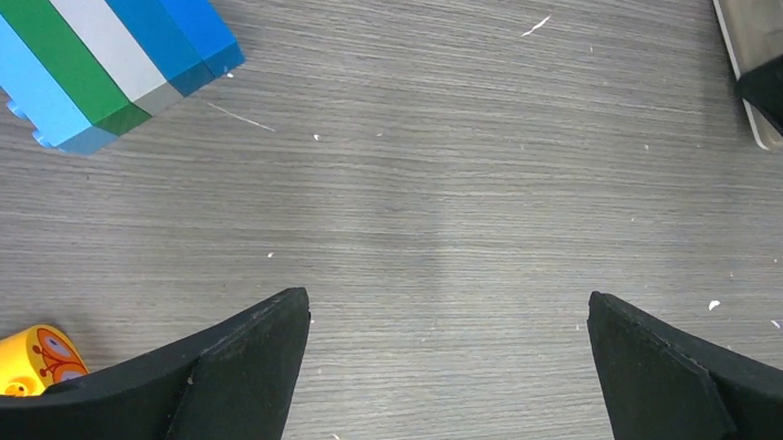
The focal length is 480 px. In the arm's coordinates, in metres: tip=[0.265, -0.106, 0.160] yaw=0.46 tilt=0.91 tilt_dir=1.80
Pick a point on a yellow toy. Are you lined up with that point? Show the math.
Yellow toy: at (33, 359)
Going straight down, the gripper lands at: (380, 273)
Error right in the picture ≈ -0.163 m
Error up in the picture ≈ -0.035 m
Picture right, in the arm's axes = (cos(yaw), sin(yaw)) = (cos(0.46), sin(0.46)) = (0.896, 0.444)
Picture up, in the arm's axes = (-sin(yaw), cos(yaw)) = (-0.444, 0.896)
Move = error right · picture right + error up · picture up = -0.163 · (0.896, 0.444) + (-0.035) · (-0.444, 0.896) = (-0.131, -0.104) m
Target = tip + move = (0.265, -0.106) + (-0.131, -0.104) = (0.134, -0.210) m
Distance to move = √((-0.131)² + (-0.104)²) = 0.167 m
Lined up (within 0.02 m)? 0.167 ≥ 0.02, so no
